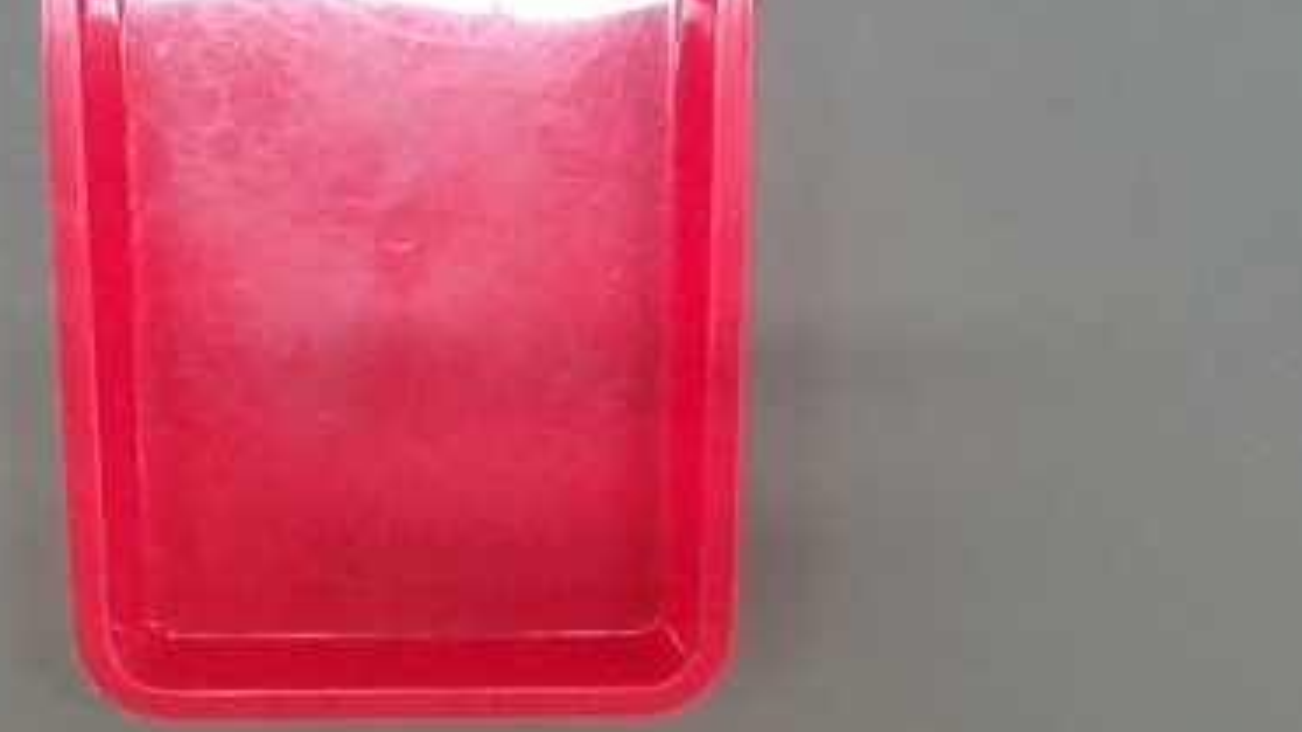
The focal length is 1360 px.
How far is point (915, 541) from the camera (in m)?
0.567
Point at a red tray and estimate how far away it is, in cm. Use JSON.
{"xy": [85, 292], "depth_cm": 51.8}
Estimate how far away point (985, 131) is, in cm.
54.0
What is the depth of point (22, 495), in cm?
56.1
